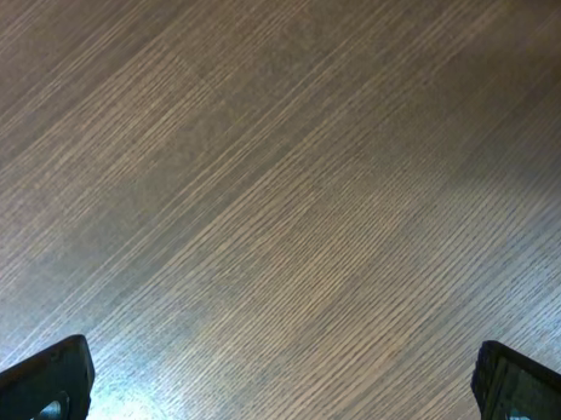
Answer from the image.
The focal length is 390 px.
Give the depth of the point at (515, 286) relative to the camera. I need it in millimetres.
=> Estimated at 236 millimetres.
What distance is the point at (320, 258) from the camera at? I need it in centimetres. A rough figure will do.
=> 25 centimetres or so.
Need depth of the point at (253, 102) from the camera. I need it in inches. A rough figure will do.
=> 10 inches from the camera.
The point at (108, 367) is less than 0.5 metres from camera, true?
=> Yes.
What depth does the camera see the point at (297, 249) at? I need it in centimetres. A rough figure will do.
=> About 25 centimetres from the camera.
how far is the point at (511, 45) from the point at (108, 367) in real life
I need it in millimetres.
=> Somewhere around 331 millimetres.
